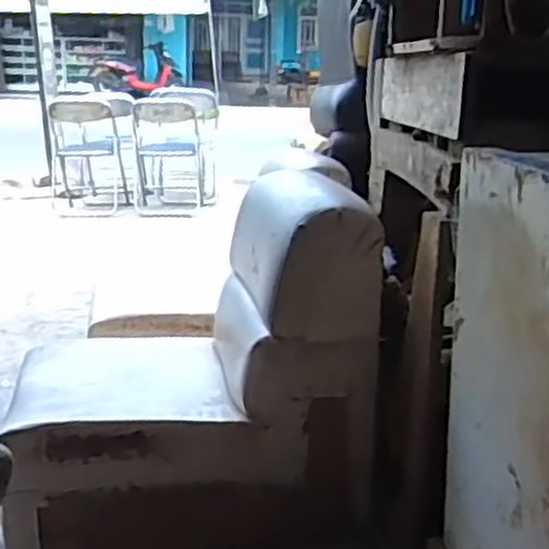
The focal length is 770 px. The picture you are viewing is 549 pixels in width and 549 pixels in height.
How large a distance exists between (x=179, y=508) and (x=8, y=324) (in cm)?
149.7

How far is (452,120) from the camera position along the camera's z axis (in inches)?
51.14

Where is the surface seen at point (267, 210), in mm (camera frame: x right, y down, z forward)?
(-14, -137, 1634)

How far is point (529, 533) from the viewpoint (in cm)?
93.0

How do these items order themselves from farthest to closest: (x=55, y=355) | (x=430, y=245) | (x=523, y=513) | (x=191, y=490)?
(x=55, y=355)
(x=191, y=490)
(x=430, y=245)
(x=523, y=513)

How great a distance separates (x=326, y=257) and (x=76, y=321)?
145.5 cm

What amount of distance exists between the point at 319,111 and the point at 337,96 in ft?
0.412

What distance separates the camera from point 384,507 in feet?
5.212

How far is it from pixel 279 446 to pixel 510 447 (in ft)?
1.956

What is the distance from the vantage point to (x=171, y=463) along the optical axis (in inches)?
57.75

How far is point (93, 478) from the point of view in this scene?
144.3cm

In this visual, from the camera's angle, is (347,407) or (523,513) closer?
(523,513)

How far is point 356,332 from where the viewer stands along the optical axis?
146.8 cm

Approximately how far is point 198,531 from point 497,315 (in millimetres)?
791

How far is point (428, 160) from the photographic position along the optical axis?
1.452m

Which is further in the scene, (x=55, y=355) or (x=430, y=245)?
(x=55, y=355)

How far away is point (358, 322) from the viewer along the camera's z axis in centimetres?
146.5

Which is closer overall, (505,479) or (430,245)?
(505,479)

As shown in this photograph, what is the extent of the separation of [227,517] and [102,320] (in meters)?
0.740

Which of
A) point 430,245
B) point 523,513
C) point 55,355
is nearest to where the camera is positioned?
point 523,513

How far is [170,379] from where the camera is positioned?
165.7 cm

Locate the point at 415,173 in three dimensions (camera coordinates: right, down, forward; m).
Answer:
(0.284, -0.204, 1.533)

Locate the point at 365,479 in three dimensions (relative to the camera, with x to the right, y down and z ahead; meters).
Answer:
(0.186, 0.418, 1.569)
